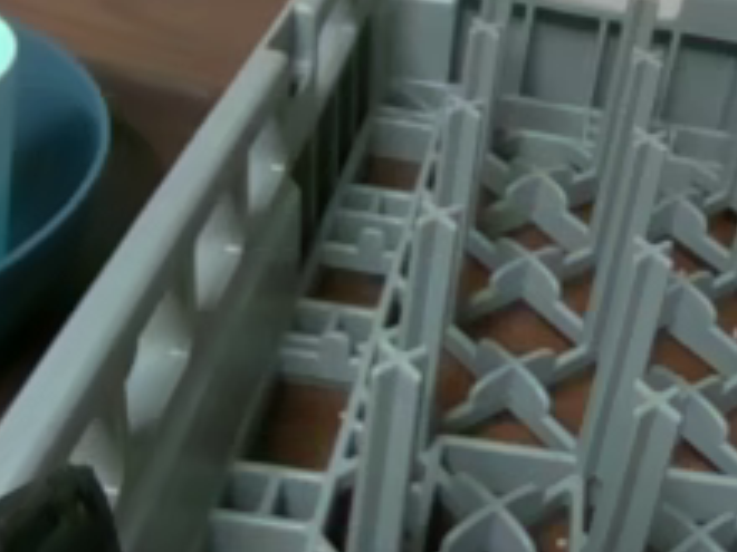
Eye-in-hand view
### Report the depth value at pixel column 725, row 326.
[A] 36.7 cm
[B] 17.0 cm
[A]

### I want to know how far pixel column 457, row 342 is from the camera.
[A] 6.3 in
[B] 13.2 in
[B]

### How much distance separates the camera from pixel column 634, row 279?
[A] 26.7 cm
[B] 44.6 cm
[A]

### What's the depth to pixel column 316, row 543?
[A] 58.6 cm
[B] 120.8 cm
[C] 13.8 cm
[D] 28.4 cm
[D]

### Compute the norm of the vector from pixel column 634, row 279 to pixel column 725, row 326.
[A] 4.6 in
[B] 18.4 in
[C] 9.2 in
[A]

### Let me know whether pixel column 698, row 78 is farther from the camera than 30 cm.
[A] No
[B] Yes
[B]

